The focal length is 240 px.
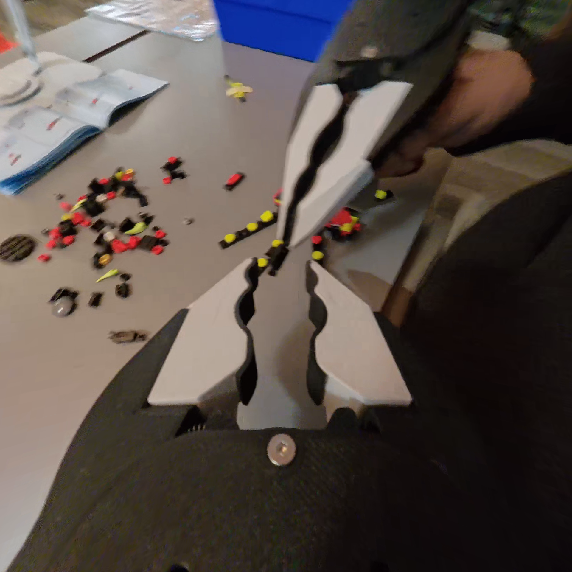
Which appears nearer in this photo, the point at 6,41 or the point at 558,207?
the point at 558,207

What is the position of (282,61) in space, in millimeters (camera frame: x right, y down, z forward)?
(-6, -366, 391)

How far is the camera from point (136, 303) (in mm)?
206

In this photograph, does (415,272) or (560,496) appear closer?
(560,496)

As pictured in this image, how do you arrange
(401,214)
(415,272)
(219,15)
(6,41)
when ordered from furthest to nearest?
(6,41)
(219,15)
(401,214)
(415,272)

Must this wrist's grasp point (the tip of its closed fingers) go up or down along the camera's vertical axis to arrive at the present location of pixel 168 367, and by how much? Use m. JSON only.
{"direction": "down", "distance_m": 0.039}

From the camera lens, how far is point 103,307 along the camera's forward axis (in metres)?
0.205

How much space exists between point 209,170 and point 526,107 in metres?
0.281

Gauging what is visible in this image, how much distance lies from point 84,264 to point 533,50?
1.262 feet

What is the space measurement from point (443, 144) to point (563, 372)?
6.01 inches

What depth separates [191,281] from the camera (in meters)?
0.215

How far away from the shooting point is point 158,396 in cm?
6.4

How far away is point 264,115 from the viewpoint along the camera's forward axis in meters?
0.325

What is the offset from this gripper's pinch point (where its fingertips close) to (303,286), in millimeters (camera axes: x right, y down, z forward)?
(15, 15, 57)

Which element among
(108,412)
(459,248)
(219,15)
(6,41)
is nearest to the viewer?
(108,412)

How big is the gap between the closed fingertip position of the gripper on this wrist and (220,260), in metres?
0.094

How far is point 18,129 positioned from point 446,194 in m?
0.530

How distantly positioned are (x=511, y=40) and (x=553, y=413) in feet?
9.363

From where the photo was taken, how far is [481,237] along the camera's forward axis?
17.9 centimetres

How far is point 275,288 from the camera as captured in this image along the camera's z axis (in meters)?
0.210

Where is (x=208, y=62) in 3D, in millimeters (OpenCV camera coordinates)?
(-127, -367, 395)

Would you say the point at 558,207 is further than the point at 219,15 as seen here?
No

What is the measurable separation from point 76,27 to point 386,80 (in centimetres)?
69.7

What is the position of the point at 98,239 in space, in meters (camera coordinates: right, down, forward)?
(-0.180, -0.044, 0.230)

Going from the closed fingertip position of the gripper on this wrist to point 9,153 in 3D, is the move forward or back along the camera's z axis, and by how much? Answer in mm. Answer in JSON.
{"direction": "forward", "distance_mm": 133}

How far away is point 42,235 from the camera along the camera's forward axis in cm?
24.1

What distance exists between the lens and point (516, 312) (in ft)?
0.435
